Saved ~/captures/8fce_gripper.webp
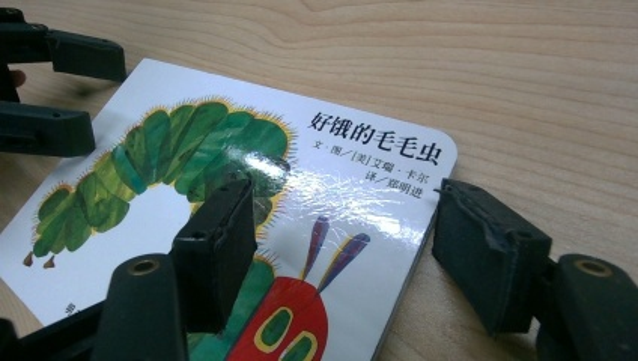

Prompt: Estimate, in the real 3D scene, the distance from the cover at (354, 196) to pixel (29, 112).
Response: My estimate is 5.9 inches.

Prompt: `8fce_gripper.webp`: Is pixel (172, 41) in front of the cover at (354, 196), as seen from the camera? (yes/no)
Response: No.

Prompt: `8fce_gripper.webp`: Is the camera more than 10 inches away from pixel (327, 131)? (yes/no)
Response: No.

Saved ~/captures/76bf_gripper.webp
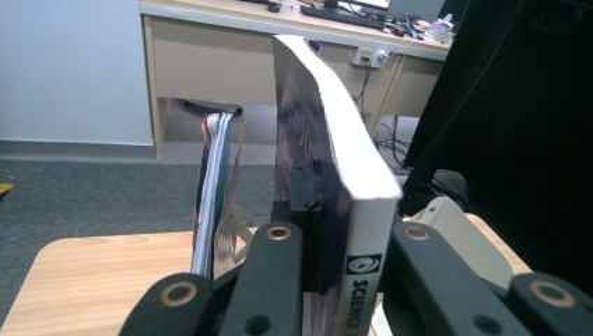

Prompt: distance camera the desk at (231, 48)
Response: Somewhere near 52.1 inches.

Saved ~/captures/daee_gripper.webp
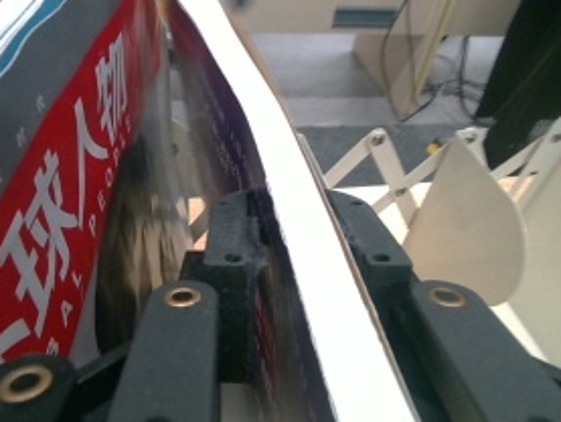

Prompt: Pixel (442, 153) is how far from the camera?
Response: Estimated at 12.4 inches.

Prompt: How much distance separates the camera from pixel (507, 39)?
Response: Approximately 51.9 inches.

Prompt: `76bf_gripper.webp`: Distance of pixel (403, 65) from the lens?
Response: Estimated at 62.1 inches.

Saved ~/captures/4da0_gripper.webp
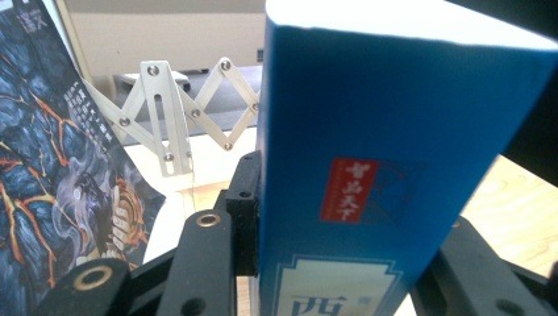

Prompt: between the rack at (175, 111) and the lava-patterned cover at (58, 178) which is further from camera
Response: That would be the rack.

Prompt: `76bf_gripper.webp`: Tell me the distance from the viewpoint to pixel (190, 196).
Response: Approximately 55.2 inches.

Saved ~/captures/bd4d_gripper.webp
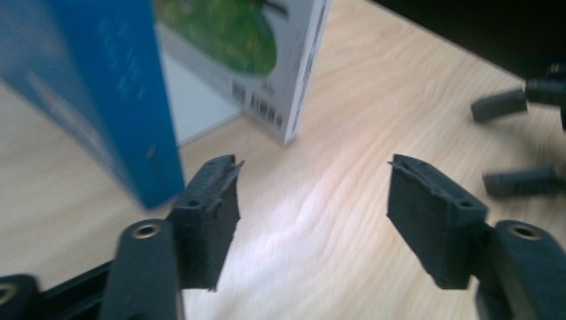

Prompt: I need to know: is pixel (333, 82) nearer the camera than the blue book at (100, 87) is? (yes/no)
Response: No.

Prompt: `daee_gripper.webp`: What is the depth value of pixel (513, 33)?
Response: I'd say 50.9 inches.

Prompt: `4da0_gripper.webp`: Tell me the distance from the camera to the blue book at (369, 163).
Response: 1.9 inches from the camera.

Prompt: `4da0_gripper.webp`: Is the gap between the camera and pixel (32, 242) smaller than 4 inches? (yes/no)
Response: No.

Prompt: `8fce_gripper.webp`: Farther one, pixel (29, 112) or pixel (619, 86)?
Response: Pixel (29, 112) is further away.

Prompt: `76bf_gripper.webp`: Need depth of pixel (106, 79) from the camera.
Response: It's about 50.3 inches away.

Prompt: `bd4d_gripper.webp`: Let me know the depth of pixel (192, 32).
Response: Maybe 8.8 inches.

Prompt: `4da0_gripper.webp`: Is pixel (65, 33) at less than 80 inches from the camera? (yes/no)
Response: Yes.

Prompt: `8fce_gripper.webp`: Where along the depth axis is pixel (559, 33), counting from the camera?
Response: Estimated at 5.0 inches.

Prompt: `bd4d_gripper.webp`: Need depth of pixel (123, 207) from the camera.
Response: Depth: 6.6 inches.

